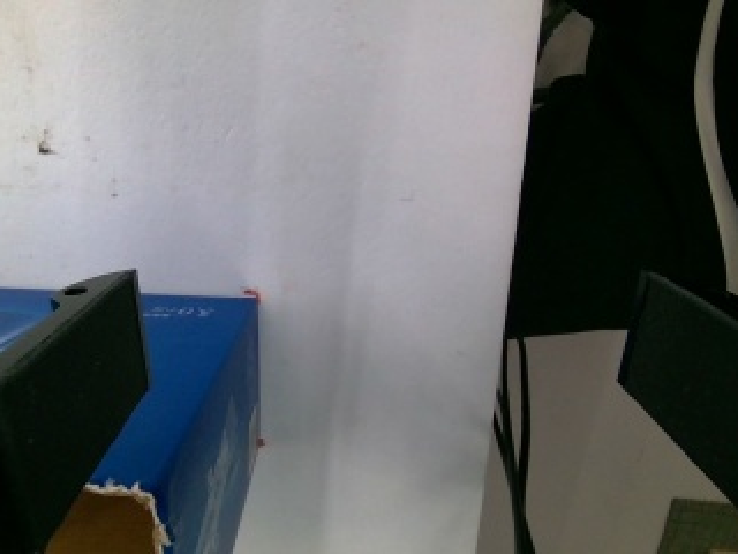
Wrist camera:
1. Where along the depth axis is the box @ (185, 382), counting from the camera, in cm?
18.4
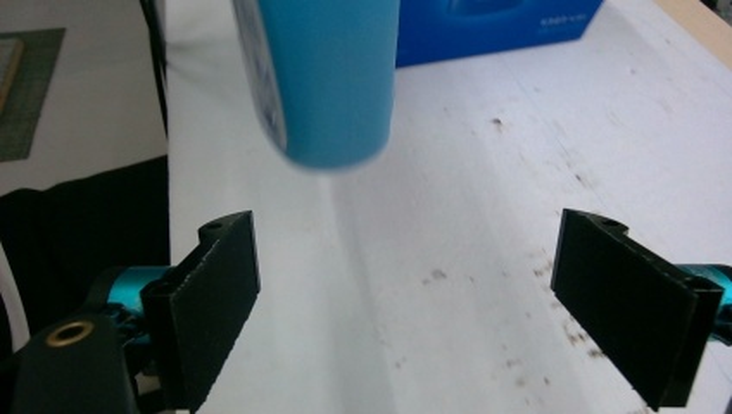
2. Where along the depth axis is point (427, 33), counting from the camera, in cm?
31.1
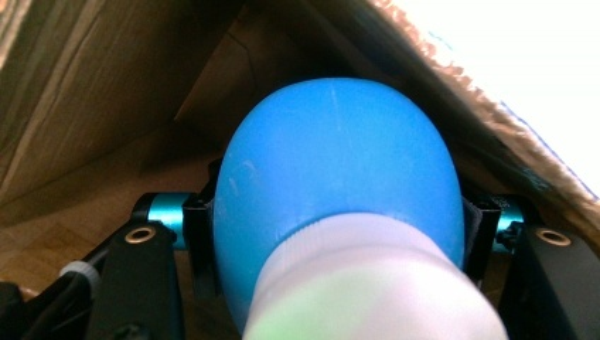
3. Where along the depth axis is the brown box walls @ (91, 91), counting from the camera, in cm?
8.4
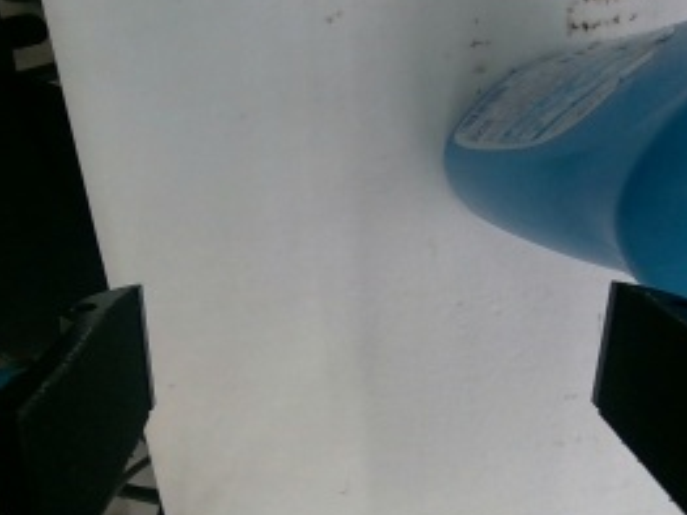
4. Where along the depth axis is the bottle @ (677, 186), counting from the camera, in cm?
10.6
